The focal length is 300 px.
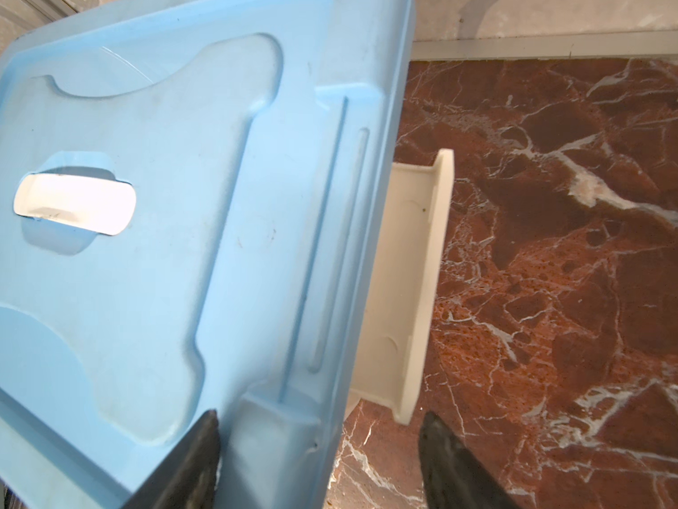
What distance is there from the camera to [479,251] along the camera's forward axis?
0.251 m

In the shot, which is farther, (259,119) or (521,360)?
(521,360)

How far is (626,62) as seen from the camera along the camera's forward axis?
0.807 feet

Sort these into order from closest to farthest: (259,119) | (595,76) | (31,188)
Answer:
(259,119) → (31,188) → (595,76)

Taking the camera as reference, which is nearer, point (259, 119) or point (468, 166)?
point (259, 119)

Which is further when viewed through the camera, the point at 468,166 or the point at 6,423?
the point at 468,166

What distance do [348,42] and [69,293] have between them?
16.7 centimetres

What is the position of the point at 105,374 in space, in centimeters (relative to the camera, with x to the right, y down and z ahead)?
(-9.8, 4.7, 12.0)

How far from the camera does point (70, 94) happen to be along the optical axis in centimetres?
18.0

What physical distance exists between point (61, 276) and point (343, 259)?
0.154 meters

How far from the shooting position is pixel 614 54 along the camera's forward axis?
0.253 metres

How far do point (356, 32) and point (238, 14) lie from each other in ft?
0.231

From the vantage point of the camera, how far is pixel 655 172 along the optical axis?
226 mm

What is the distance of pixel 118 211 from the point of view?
140mm

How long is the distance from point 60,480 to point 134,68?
0.189 m

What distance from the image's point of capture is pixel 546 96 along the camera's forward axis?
259 mm

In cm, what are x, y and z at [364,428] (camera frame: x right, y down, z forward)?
(1.9, 13.3, 25.1)

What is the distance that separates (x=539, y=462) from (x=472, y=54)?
1.036 ft

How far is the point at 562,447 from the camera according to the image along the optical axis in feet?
0.692

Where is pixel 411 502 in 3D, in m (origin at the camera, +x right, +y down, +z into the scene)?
(0.052, 0.171, 0.229)

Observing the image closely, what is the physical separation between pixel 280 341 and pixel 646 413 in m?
0.244

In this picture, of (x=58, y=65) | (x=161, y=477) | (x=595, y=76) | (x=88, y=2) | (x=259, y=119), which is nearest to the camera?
(x=161, y=477)

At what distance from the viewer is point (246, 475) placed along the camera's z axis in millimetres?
81
